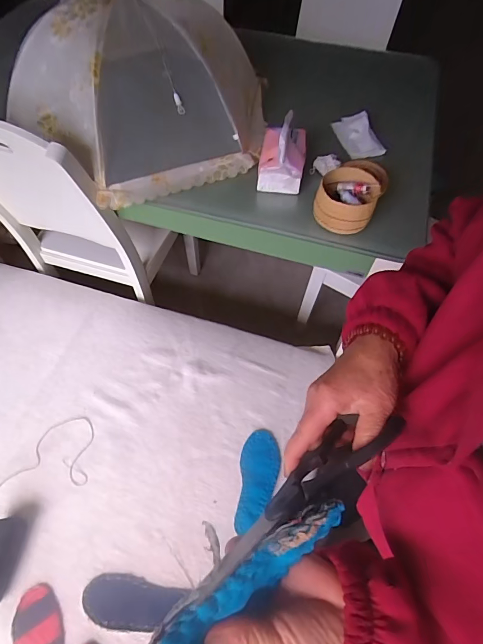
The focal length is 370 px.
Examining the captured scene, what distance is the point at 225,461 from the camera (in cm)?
83.8

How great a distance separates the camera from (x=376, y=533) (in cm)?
49.4

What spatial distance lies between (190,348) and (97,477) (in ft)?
1.228

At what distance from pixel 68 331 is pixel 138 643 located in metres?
0.713

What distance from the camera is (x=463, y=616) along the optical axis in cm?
25.2

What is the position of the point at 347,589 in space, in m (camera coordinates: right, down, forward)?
(0.075, 0.188, 0.259)

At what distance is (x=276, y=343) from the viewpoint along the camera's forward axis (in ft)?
3.376

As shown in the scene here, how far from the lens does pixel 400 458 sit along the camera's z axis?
0.310 m

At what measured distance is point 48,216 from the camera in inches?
37.84

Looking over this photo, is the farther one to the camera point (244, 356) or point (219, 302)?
point (219, 302)

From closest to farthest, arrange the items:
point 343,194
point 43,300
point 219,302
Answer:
point 343,194
point 43,300
point 219,302

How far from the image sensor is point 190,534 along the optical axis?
0.753 m

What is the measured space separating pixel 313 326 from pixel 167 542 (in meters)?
1.000

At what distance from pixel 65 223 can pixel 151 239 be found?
0.255 meters

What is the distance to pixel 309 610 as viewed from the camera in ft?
0.843

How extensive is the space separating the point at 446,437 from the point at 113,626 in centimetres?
73.6

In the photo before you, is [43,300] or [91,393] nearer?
[91,393]

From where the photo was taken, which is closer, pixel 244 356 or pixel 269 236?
pixel 269 236

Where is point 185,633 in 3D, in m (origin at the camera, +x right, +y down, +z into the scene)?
(-0.035, 0.194, 0.228)

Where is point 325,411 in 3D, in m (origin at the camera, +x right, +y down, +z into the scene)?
(0.070, 0.074, 0.307)

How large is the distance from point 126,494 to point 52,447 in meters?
0.216

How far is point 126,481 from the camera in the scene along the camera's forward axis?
2.609 ft

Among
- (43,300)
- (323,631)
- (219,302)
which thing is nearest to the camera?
(323,631)
